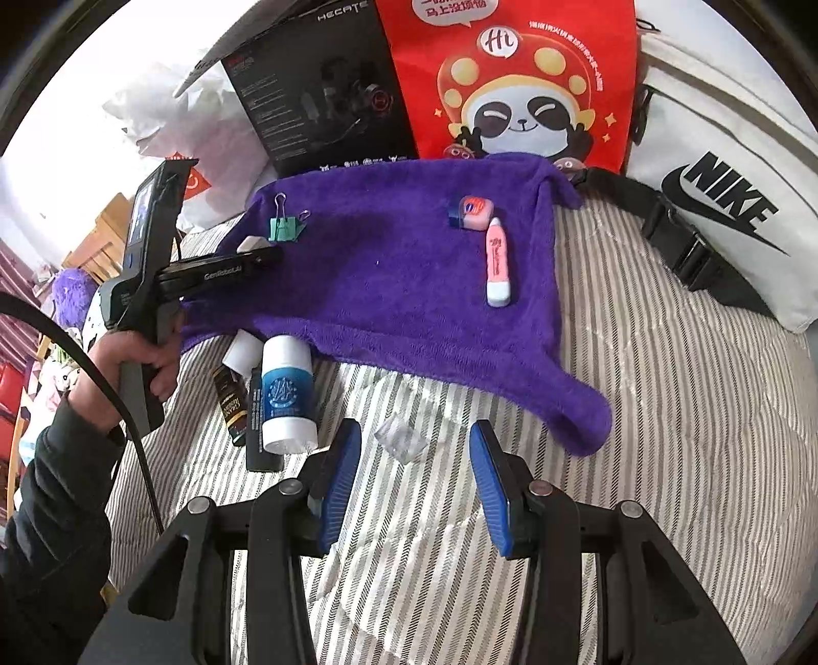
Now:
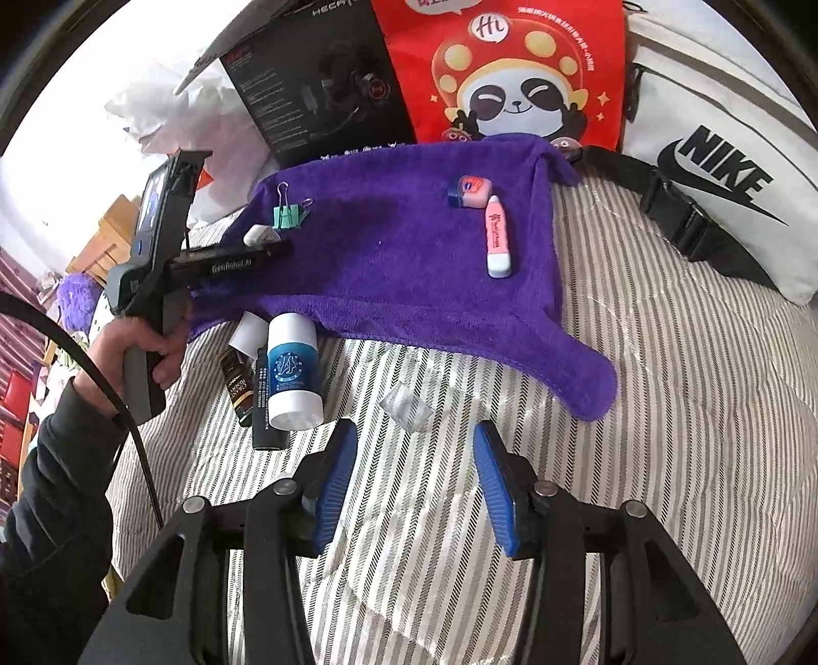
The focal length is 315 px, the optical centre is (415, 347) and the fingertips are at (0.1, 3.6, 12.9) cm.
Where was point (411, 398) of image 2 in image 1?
[406, 428]
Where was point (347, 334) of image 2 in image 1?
[342, 359]
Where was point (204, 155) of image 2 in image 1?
[190, 165]
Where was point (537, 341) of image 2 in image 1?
[533, 376]
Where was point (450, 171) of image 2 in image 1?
[451, 188]
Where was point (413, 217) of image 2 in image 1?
[412, 235]
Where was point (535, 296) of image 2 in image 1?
[534, 325]
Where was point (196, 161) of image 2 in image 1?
[182, 170]
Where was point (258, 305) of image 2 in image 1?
[253, 324]
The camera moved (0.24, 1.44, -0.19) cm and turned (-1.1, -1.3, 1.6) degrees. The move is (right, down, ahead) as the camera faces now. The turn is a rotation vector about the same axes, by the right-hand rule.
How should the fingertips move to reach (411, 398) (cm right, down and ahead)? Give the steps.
Match in image 1: (406, 428)
Lens distortion: small
Without the rotation = (406, 428) rotated by (1.1, 1.3, -1.6) degrees = (415, 422)
Shift in y = 422 - 398 = 24 px
Pixels from centre = 422 - 347 = 75 px
Depth = (focal length * move down - pixels from centre * move ahead) / shift = (315 * 1.44 - 75 * (-0.19)) / 24 = (453.6 - (-14.25)) / 24 = 467.85 / 24 = 19.5 cm
Right of the camera = (x - centre x) * depth / focal length = (411 - 415) * 19.5 / 315 = -0.2 cm
Down from the camera = (y - centre y) * depth / focal length = (398 - 347) * 19.5 / 315 = 3.2 cm
Offset = (right, down, depth) - fingertips = (-0.2, 3.2, 19.5) - (0.1, 3.6, 12.9) = (-0.3, -0.4, 6.6) cm
Between the fingers? no
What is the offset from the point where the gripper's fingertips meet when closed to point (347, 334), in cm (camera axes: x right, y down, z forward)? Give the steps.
Match in image 1: (342, 359)
Lens distortion: small
Without the rotation = (342, 359) rotated by (1.1, 1.3, -1.6) degrees = (350, 355)
Shift in y = 355 - 334 = 21 px
Pixels from centre = 355 - 347 = 8 px
Depth = (focal length * move down - pixels from centre * move ahead) / shift = (315 * 1.44 - 8 * (-0.19)) / 21 = (453.6 - (-1.52)) / 21 = 455.12 / 21 = 21.7 cm
Right of the camera = (x - centre x) * depth / focal length = (347 - 415) * 21.7 / 315 = -4.7 cm
Down from the camera = (y - centre y) * depth / focal length = (334 - 347) * 21.7 / 315 = -0.9 cm
Offset = (right, down, depth) - fingertips = (-4.7, -0.9, 21.7) - (0.1, 3.6, 12.9) = (-4.8, -4.5, 8.8) cm
Between the fingers? no
